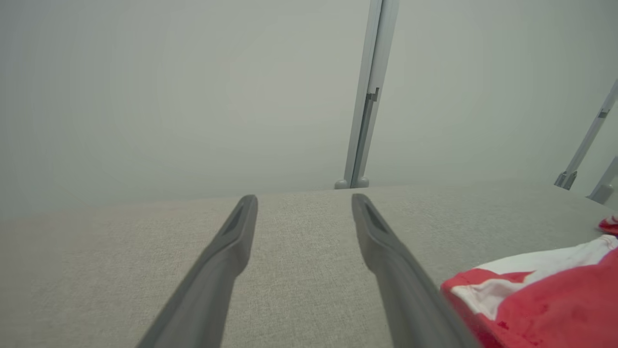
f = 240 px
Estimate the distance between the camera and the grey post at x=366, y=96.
25.5 inches
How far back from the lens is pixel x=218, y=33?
19.3 inches
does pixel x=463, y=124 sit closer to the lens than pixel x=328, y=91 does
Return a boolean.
false
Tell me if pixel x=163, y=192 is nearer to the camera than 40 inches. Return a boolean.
true
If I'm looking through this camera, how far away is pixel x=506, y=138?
32.9 inches
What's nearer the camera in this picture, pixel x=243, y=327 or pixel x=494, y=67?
pixel x=243, y=327
